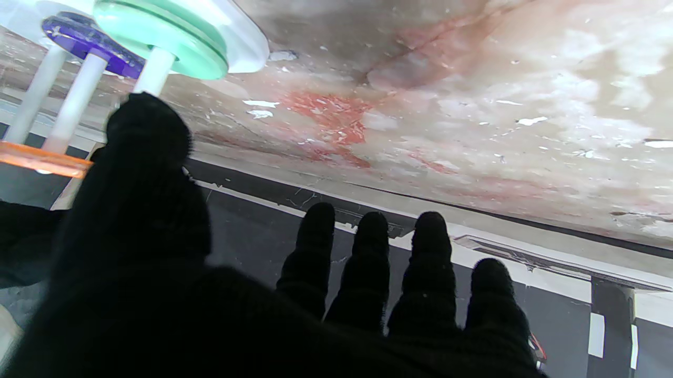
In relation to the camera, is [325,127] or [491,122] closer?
[491,122]

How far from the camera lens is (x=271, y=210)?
0.632 metres

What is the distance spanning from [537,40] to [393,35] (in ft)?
0.186

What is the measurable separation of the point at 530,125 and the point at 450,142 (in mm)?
62

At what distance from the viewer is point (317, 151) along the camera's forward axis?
1.264 feet

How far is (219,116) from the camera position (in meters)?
0.342

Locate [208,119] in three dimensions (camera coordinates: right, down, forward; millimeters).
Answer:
(-171, -85, 375)

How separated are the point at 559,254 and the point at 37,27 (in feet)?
2.124

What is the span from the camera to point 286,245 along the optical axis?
58.9 cm

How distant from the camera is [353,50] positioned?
0.145 m

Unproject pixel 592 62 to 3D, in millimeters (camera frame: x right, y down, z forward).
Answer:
(103, -49, 114)

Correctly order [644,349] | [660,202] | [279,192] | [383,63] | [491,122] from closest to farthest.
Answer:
[383,63] → [491,122] → [660,202] → [644,349] → [279,192]

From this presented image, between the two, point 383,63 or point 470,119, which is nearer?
point 383,63

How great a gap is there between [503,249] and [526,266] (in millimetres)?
40

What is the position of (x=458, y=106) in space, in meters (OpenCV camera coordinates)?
(0.072, -0.048, 0.174)

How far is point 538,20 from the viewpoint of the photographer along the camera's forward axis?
10.2cm

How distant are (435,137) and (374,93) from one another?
7.4cm

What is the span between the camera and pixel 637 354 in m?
0.377

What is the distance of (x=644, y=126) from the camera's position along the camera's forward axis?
0.478 feet

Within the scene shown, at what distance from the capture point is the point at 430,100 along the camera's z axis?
175 mm

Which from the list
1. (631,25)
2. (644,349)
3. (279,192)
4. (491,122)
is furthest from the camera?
(279,192)

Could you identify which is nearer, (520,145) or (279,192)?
(520,145)

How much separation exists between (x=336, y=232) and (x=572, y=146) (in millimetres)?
442
